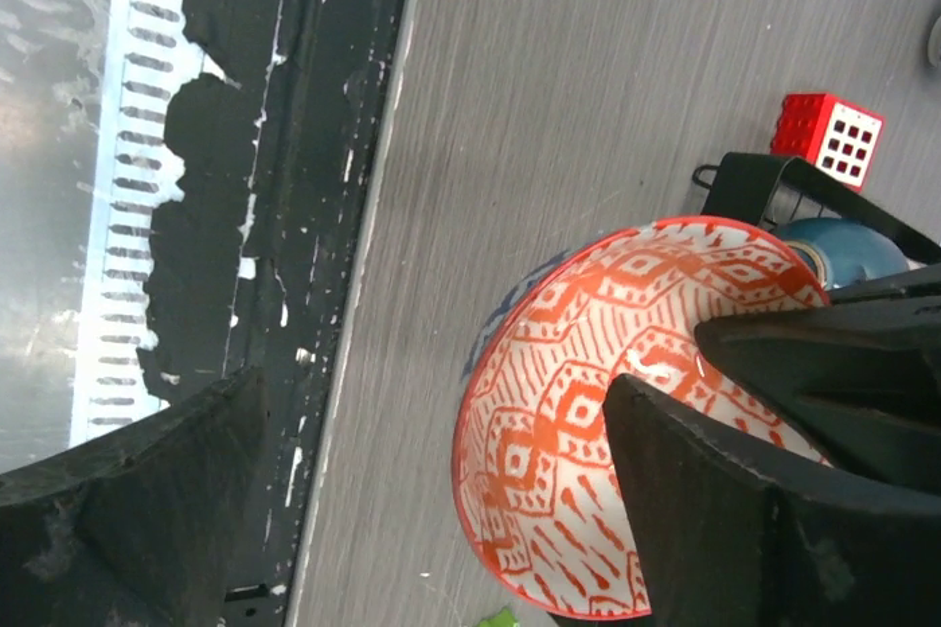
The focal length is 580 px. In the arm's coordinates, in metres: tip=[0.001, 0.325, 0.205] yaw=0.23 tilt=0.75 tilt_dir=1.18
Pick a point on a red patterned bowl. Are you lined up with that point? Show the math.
Red patterned bowl: pixel (605, 310)
Going straight down, the gripper lands at: (268, 255)
Gap right in the image ≈ 0.070 m
Gap up in the image ≈ 0.006 m, ignoring height (the point only appears below the landing spot because of the viewpoint)
Image right, in the arm's axes = (cos(yaw), sin(yaw)) = (cos(0.23), sin(0.23)) = (0.974, 0.228)
Image up, in the arm's axes = (-sin(yaw), cos(yaw)) = (-0.228, 0.974)
Move = gap right · image right + gap up · image up = 0.070 · (0.974, 0.228) + 0.006 · (-0.228, 0.974) = (0.067, 0.022) m
Goal = tip + move = (0.001, 0.325) + (0.067, 0.022) = (0.068, 0.347) m
Length of the move = √(0.067² + 0.022²) = 0.071 m
Lined up (within 0.02 m)? 0.071 ≥ 0.02, so no
